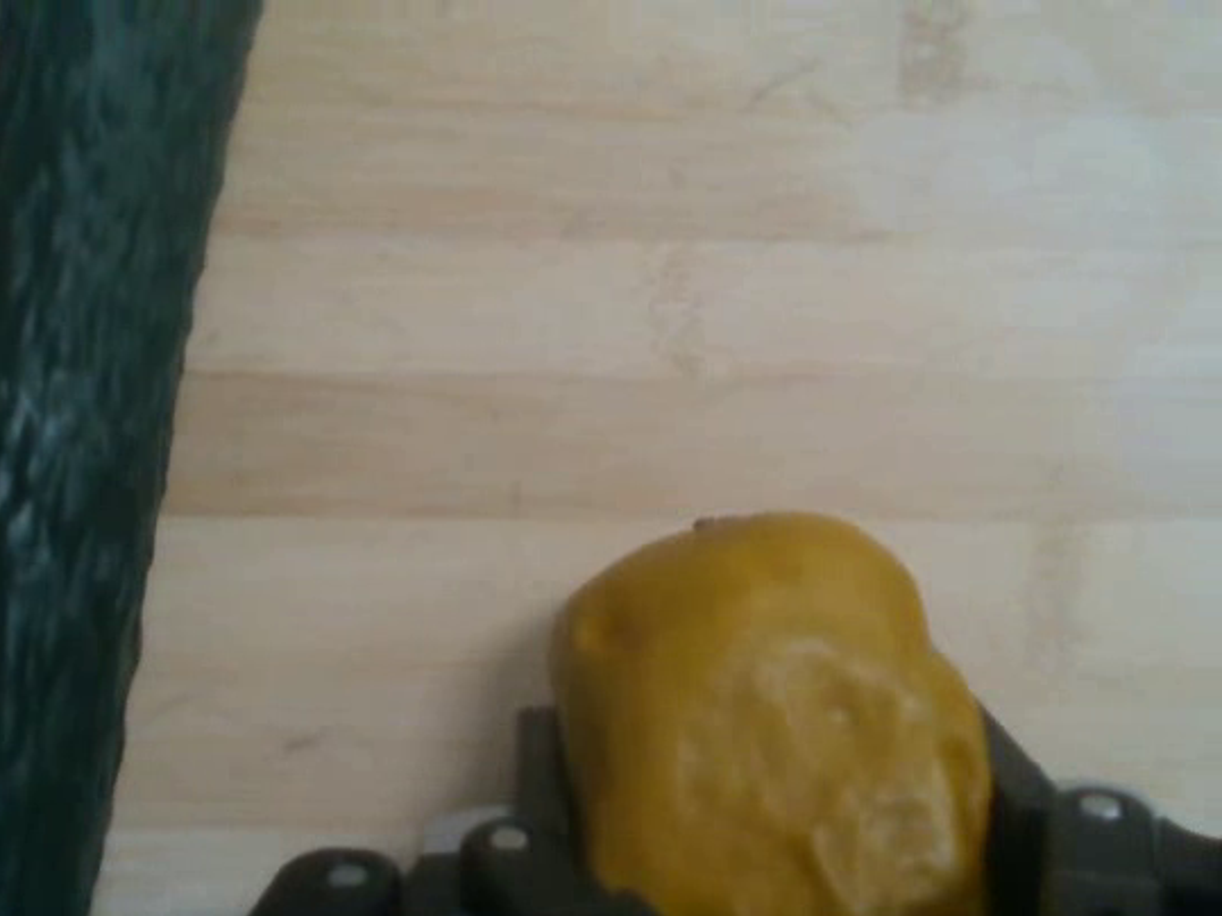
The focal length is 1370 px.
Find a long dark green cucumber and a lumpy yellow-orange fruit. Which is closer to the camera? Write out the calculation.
Long dark green cucumber: pixel (14, 531), depth ~ 16.8 cm
Lumpy yellow-orange fruit: pixel (776, 738), depth ~ 14.4 cm
Compare the depths: 14.4 < 16.8
Closer: lumpy yellow-orange fruit
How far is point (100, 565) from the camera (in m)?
0.173
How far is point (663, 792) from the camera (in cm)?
14.3
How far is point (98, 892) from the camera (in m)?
0.191
